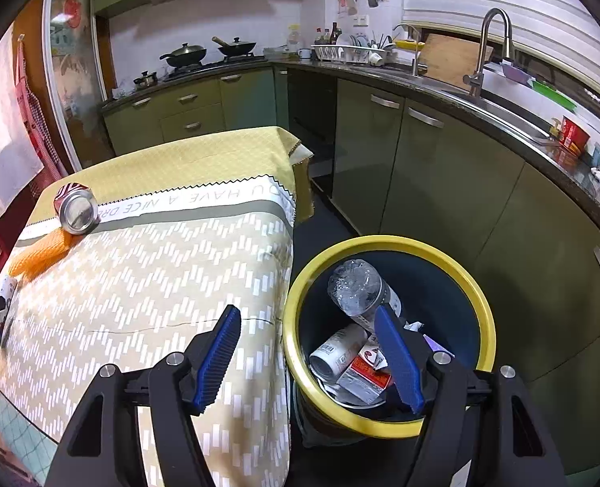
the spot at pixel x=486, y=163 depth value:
43.2 centimeters.
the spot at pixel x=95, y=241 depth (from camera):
24.7 centimeters.
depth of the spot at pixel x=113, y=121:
118.6 centimeters.
